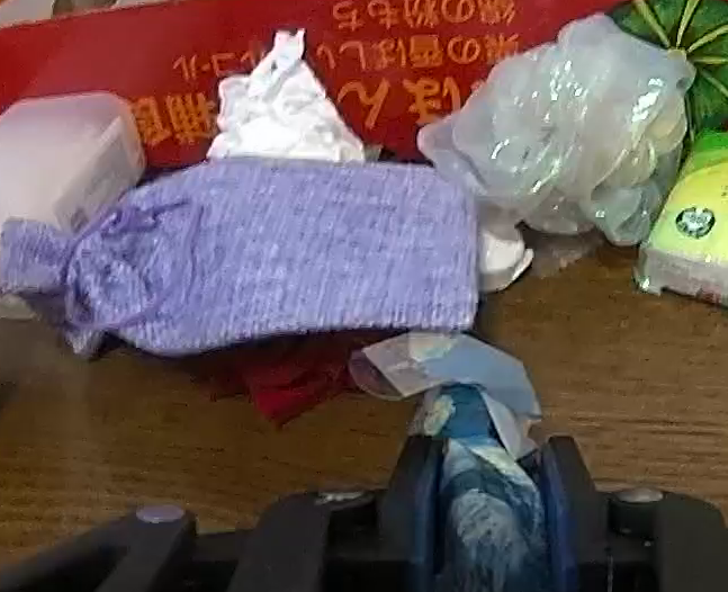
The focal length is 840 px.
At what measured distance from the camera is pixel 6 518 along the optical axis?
0.207m

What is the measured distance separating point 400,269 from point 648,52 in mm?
98

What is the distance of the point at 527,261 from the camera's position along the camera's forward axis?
239 mm

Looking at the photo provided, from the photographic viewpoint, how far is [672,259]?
0.216 metres

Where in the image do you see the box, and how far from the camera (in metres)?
[376, 34], 0.265 metres

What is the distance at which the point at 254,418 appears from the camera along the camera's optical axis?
0.220 metres

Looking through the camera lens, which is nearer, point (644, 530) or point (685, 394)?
point (644, 530)

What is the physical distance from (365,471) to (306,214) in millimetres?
63

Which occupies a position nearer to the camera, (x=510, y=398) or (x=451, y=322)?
(x=510, y=398)

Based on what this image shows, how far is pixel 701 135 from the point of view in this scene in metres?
0.250

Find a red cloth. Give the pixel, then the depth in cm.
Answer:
(286,388), 21.0 cm

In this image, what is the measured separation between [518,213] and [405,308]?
0.069 meters

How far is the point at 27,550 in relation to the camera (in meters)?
0.198

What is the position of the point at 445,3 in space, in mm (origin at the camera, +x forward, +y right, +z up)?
(252, 24, 92)

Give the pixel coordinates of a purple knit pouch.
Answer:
(263, 259)

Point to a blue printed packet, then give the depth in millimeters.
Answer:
[488, 552], 112 millimeters

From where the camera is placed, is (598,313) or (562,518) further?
(598,313)

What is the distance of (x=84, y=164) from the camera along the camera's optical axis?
278 mm

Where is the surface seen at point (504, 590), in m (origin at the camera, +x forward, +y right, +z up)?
(0.110, 0.018, -0.041)

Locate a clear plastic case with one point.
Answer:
[27, 169]

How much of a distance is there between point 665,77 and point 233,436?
0.150 meters

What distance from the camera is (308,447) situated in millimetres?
209
